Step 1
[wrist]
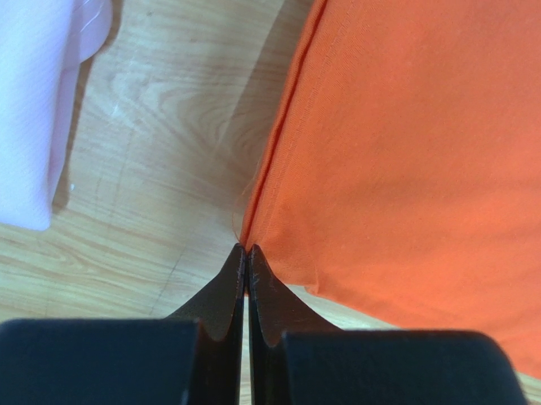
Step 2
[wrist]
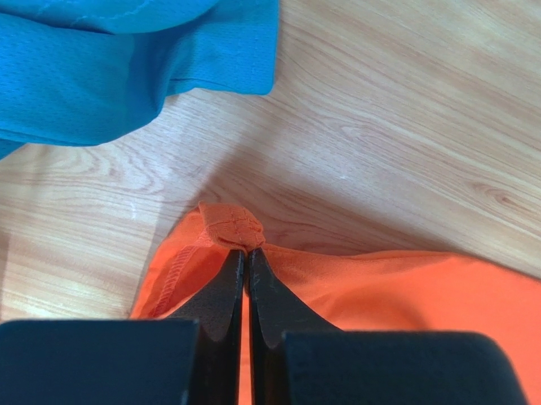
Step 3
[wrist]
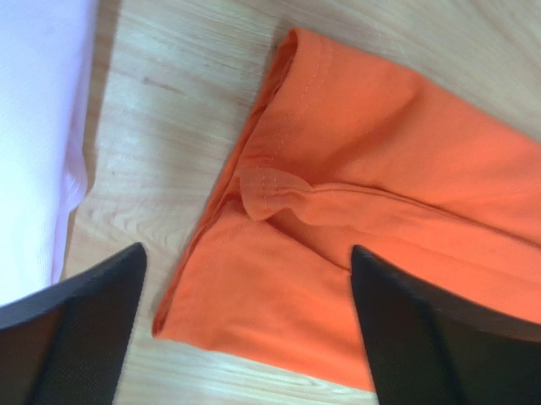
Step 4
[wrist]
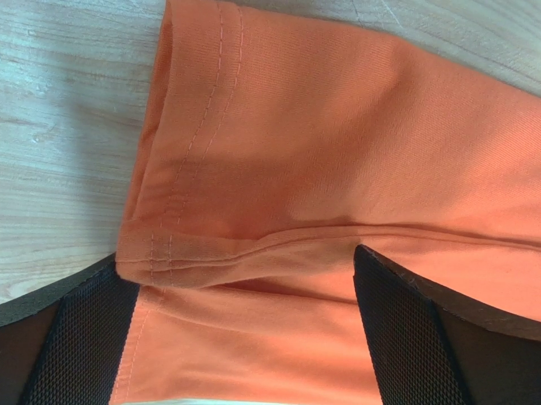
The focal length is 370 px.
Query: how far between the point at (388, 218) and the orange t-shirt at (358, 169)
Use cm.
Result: 3.0
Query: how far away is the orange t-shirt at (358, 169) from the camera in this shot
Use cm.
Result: 13.8
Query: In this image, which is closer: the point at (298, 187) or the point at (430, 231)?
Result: point at (298, 187)
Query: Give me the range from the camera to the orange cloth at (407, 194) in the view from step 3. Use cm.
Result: 23.4
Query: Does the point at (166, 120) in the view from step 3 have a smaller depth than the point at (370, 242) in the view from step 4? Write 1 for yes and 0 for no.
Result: 0
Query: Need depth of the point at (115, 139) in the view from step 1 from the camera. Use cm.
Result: 14.6
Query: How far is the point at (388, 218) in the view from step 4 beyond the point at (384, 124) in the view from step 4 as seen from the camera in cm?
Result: 2.3
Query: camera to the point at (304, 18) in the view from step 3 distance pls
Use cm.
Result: 18.5
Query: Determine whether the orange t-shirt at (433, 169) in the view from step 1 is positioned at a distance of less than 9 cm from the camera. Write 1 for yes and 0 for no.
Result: 0
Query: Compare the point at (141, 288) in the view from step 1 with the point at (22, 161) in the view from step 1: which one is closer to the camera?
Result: point at (22, 161) in the view from step 1
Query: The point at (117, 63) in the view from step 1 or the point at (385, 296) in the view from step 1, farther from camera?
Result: point at (385, 296) in the view from step 1
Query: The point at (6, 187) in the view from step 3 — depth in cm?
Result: 16.2
